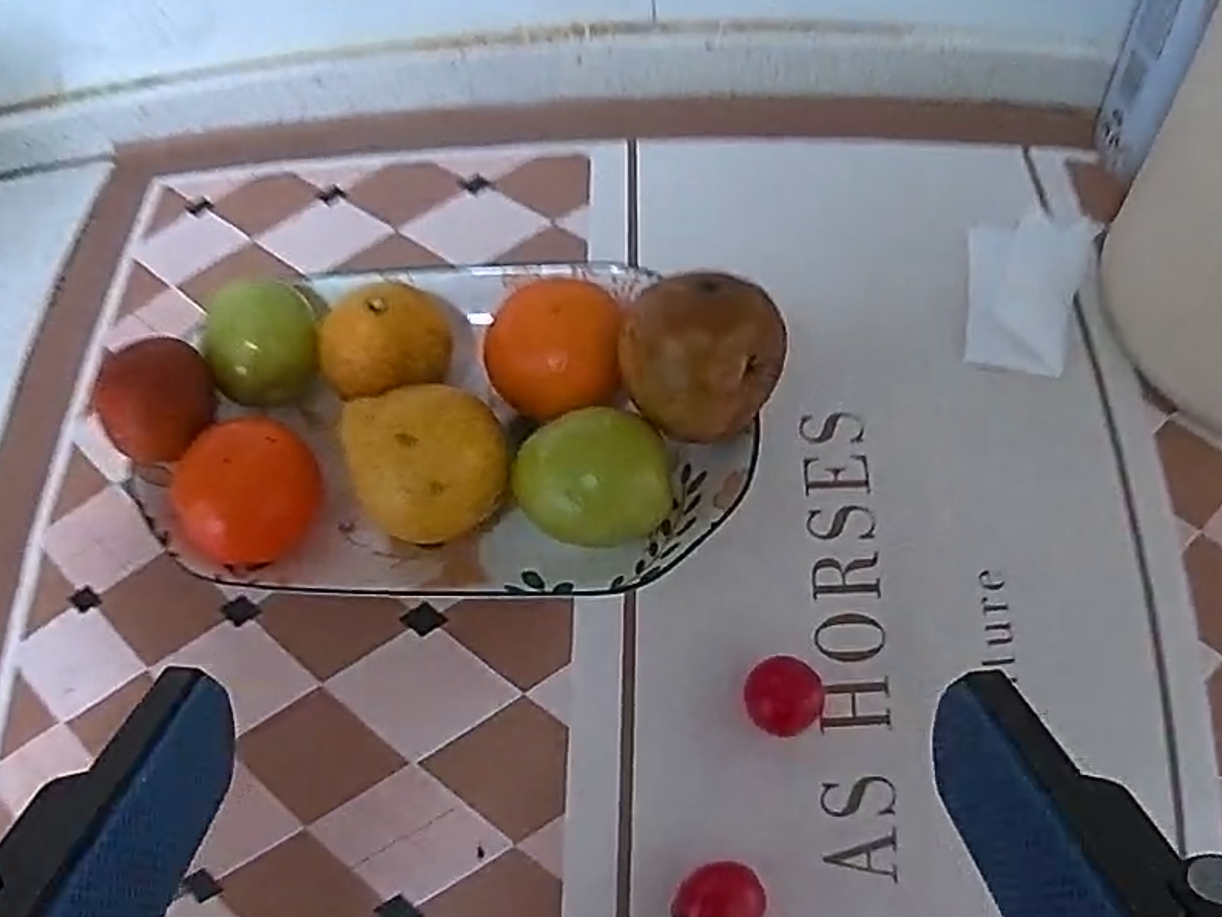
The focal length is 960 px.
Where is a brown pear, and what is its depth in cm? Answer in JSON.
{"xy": [707, 352], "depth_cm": 34.0}
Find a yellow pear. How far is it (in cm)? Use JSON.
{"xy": [423, 462], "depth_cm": 34.6}
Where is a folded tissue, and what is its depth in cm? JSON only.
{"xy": [1025, 294], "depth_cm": 41.0}
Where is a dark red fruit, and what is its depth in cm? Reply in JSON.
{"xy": [156, 399], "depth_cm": 36.8}
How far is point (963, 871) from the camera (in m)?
0.310
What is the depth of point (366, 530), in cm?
39.5
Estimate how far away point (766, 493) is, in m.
0.399
